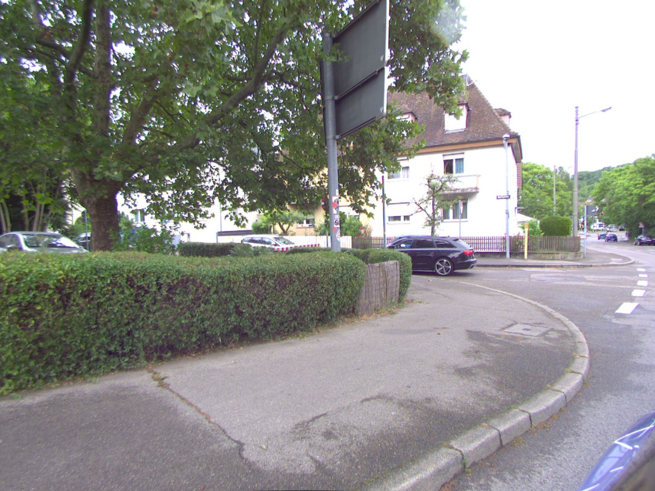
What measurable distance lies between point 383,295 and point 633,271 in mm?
14345

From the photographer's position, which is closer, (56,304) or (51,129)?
(56,304)

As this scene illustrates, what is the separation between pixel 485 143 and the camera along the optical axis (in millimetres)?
25758

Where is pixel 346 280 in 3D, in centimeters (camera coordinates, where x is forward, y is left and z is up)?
(600, -27, -50)

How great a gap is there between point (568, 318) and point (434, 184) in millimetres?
17194

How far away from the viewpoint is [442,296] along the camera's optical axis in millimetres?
9318

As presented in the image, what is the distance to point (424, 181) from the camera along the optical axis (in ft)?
90.1

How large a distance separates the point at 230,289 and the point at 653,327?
7033 millimetres

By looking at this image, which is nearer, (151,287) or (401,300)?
(151,287)

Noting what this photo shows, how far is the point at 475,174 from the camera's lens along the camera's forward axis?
25.2 m

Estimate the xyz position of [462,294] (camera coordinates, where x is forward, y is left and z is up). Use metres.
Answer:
(9.66, -3.11, -1.09)

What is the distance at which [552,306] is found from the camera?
8579 mm

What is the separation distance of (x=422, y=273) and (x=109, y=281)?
1357cm

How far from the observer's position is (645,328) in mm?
7152

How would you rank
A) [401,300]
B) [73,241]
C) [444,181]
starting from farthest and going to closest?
[444,181] > [73,241] > [401,300]

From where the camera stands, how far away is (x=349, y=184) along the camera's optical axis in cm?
940

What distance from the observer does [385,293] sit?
7474 mm

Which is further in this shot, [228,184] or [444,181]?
[444,181]

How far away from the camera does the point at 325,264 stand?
5516mm

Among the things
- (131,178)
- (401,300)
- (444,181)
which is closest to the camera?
(131,178)

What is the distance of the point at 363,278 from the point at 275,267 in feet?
6.52

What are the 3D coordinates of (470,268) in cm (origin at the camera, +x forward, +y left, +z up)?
(1779, -609, -94)

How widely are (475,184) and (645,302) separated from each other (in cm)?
1661
